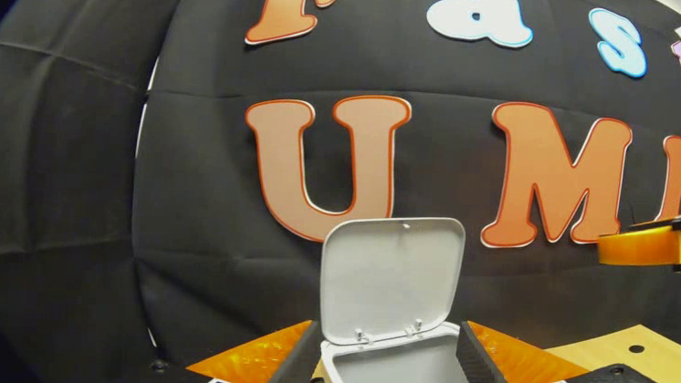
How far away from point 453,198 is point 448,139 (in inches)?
5.01

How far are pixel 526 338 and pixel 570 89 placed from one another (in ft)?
2.31

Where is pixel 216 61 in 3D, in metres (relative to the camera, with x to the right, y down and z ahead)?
(-0.321, -0.357, 0.615)

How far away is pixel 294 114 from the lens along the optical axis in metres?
0.57

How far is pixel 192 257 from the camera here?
0.62 metres

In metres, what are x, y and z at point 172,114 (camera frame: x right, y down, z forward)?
(-0.417, -0.204, 0.604)

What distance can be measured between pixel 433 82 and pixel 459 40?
13.6 cm

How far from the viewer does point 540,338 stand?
54.3 centimetres

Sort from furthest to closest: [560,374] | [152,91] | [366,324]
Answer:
[152,91] → [366,324] → [560,374]

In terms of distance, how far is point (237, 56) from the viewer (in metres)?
0.61

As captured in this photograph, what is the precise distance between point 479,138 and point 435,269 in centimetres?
29.6

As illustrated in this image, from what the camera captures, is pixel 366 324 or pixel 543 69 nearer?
pixel 366 324

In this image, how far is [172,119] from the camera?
1.983 feet

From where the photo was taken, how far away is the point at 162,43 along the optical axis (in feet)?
1.97

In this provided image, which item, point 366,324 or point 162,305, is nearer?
point 366,324

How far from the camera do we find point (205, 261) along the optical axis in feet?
2.05

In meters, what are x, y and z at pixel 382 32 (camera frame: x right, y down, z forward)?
(0.078, -0.388, 0.538)

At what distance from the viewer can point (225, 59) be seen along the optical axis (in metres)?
0.61

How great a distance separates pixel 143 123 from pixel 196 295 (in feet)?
1.63

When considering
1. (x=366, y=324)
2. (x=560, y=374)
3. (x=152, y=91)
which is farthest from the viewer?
(x=152, y=91)

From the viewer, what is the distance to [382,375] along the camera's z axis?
1.300ft

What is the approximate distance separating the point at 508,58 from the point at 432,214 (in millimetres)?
412

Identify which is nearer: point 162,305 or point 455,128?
point 455,128
